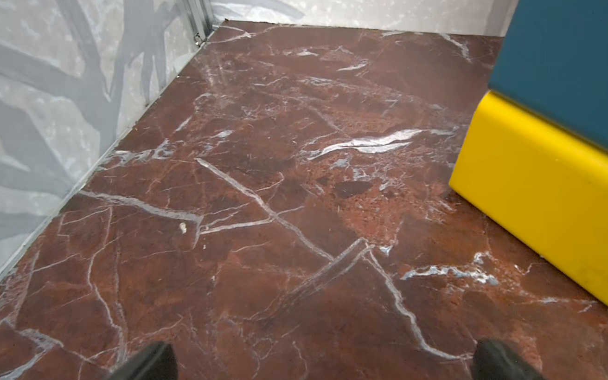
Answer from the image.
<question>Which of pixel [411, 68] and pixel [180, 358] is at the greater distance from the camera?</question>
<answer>Pixel [411, 68]</answer>
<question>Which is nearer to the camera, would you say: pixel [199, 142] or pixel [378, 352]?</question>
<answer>Pixel [378, 352]</answer>
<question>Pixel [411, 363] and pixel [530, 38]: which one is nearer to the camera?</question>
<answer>Pixel [530, 38]</answer>
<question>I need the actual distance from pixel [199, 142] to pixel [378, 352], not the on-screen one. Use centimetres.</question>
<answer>20.7 cm</answer>
